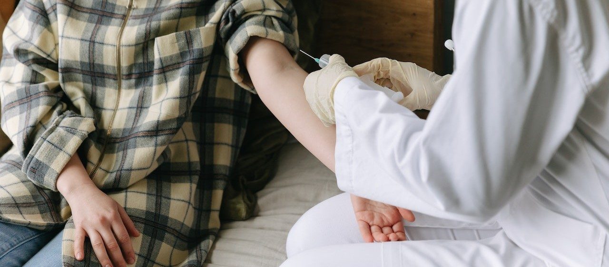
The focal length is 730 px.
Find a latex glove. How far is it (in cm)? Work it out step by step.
Location: (406, 80)
Endpoints: (358, 65), (438, 94)
Size in the image = √((438 − 358)² + (94 − 65)²) = 85 px
Physical size ≈ 12.3 cm
Depth = focal length × physical size / size in the image = 730 × 12.3 / 85 = 105.6 cm
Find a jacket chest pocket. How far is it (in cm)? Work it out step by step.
Location: (180, 70)
Endpoints: (163, 116), (196, 28)
Size in the image = √((196 − 163)² + (116 − 28)²) = 94 px
Physical size ≈ 15.6 cm
Depth = focal length × physical size / size in the image = 730 × 15.6 / 94 = 121.1 cm
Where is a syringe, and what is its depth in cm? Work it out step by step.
Location: (363, 78)
Endpoints: (301, 50), (402, 97)
Size in the image = √((402 − 301)² + (97 − 50)²) = 111 px
Physical size ≈ 15.8 cm
Depth = focal length × physical size / size in the image = 730 × 15.8 / 111 = 103.9 cm
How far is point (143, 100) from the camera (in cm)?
124.1
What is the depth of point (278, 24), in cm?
120.3
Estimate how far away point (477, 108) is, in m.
0.75
